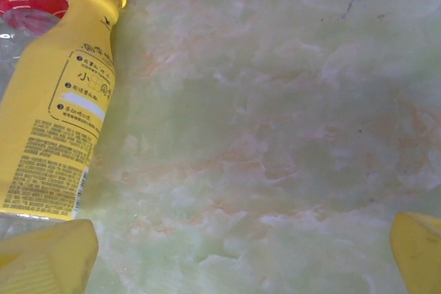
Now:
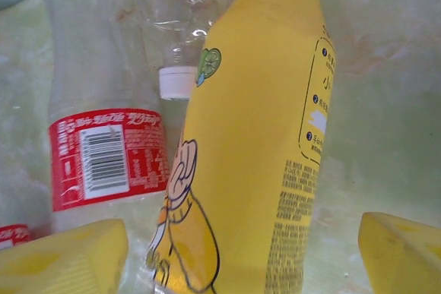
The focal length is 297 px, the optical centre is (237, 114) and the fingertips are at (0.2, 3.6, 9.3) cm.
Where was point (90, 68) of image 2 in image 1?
out of view
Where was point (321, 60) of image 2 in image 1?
[75, 62]
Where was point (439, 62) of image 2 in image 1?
[192, 59]
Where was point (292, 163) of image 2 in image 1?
[41, 121]
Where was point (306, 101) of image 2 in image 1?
[58, 86]
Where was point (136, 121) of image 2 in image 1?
out of view
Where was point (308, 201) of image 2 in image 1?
[60, 147]
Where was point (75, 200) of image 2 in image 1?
out of view
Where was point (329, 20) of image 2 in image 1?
[133, 44]
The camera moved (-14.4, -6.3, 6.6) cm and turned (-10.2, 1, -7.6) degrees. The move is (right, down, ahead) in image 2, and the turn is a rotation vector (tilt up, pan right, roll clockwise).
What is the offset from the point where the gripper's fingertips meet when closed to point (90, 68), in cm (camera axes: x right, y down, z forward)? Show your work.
Match in image 1: out of view, so can't triangulate
Depth: about 17.2 cm
Right of the camera = (x - centre x) * depth / focal length = (90 - 237) * 17.2 / 297 = -8.5 cm
Down from the camera = (y - centre y) * depth / focal length = (68 - 114) * 17.2 / 297 = -2.7 cm
From the fingertips = (right, down, depth) - fingertips = (-8.5, -2.7, 17.2) - (0.2, 3.6, 9.3) = (-8.7, -6.3, 7.9) cm
Between the fingers? no
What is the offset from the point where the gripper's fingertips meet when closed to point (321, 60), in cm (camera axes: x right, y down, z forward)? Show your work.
Match in image 1: (75, 62)
Lens distortion: small
With the camera's turn undone = (75, 62) rotated by (10.2, -1, 7.6) degrees = (71, -19)
Disparity in x = 71 - 321 = -250 px
Pixels from centre = 71 - 237 = -166 px
Depth = (focal length * move right - pixels from centre * move ahead) / disparity = (297 * (-14.4) - (-166) * 6.6) / (-250) = (-4276.8 - (-1095.6)) / (-250) = -3181.2 / (-250) = 12.7 cm
Right of the camera = (x - centre x) * depth / focal length = (321 - 237) * 12.7 / 297 = 3.6 cm
Down from the camera = (y - centre y) * depth / focal length = (60 - 114) * 12.7 / 297 = -2.3 cm
From the fingertips = (right, down, depth) - fingertips = (3.6, -2.3, 12.7) - (0.2, 3.6, 9.3) = (3.4, -5.9, 3.4) cm
Between the fingers? no
